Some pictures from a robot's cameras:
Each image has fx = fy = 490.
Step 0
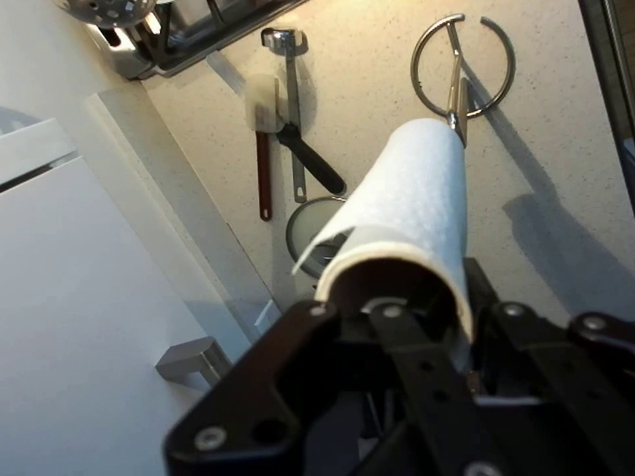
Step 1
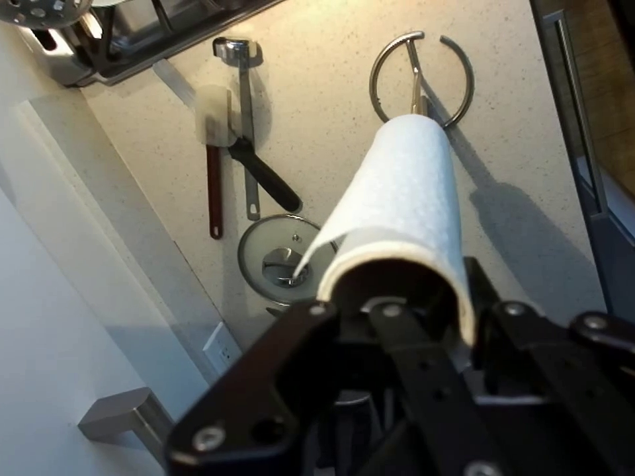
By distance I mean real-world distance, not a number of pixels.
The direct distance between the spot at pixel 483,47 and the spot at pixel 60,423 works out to 60 centimetres.
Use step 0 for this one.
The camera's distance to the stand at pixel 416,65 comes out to 67 centimetres.
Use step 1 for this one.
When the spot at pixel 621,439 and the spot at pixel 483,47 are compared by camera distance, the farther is the spot at pixel 483,47.
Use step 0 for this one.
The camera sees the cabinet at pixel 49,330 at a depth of 24 centimetres.
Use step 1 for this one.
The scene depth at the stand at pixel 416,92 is 55 centimetres.
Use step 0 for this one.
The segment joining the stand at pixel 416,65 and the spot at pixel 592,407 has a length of 65 centimetres.
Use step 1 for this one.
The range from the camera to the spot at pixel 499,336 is 12 centimetres.
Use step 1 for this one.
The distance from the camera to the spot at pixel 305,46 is 66 centimetres.
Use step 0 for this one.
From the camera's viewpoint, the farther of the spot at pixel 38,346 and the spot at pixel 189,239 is the spot at pixel 189,239.
